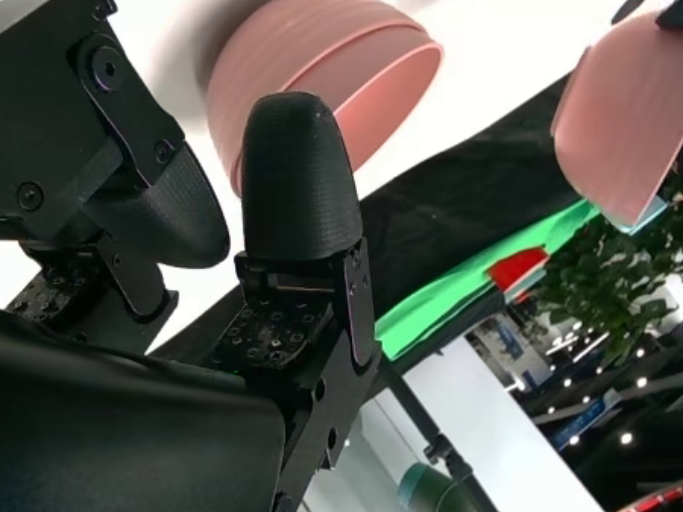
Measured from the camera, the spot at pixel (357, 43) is 249mm away.
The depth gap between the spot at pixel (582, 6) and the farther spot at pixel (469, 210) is 317mm.
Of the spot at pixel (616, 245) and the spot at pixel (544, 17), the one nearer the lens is the spot at pixel (544, 17).
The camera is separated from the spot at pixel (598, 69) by 341mm.
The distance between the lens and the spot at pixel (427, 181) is 908mm.
